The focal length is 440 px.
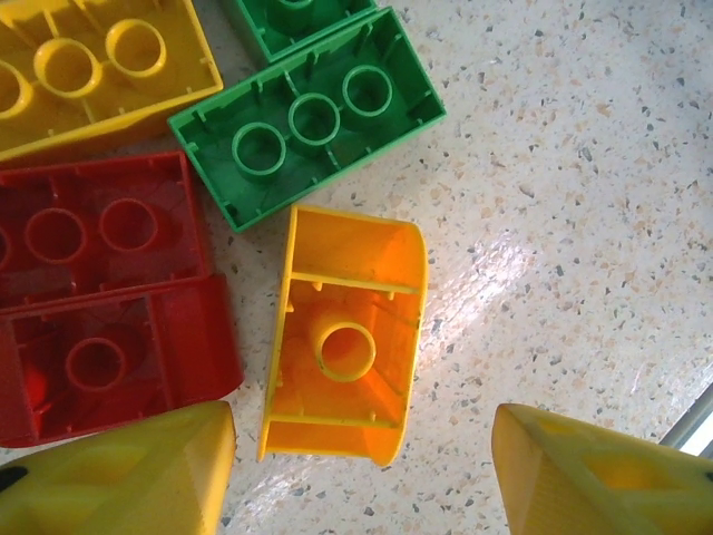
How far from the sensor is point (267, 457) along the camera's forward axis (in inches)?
5.30

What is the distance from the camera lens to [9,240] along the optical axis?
0.320ft

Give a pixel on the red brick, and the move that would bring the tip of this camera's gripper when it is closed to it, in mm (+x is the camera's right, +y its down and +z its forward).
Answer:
[111,357], offset (-63, -11, 16)

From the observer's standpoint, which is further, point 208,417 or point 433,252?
point 433,252

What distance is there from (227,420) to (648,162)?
0.163 metres

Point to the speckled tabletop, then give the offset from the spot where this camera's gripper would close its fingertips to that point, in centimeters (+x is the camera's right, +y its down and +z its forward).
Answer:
[579,222], offset (7.7, -5.0, 5.8)

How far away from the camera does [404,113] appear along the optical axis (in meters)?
0.124

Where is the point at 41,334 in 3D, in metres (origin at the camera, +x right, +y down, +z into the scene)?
(-0.076, 0.016, 0.103)

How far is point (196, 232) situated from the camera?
104mm

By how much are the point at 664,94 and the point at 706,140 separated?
0.082 ft

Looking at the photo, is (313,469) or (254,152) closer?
(254,152)

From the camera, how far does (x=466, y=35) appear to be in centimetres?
13.9

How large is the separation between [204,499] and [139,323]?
1.97 inches

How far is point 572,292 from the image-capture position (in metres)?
0.152

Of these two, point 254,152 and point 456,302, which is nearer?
point 254,152

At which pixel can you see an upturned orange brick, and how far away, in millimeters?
[345, 334], 100 millimeters

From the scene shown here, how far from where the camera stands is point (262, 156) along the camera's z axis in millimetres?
119

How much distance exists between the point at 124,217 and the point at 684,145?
187 mm

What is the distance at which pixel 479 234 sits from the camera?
144mm

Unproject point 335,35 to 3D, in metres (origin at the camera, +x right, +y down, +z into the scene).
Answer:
(-0.005, -0.058, 0.107)
